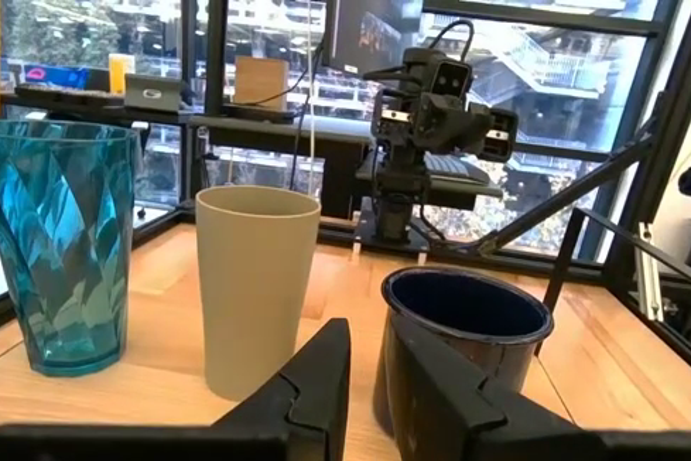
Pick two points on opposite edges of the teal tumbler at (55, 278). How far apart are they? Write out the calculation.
Real size: about 16.9 cm
Endpoints: (55, 122), (55, 375)
Size in pixels = 375 - 122 = 253 px
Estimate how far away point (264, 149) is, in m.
1.12
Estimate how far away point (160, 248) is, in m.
0.66
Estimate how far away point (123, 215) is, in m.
0.29
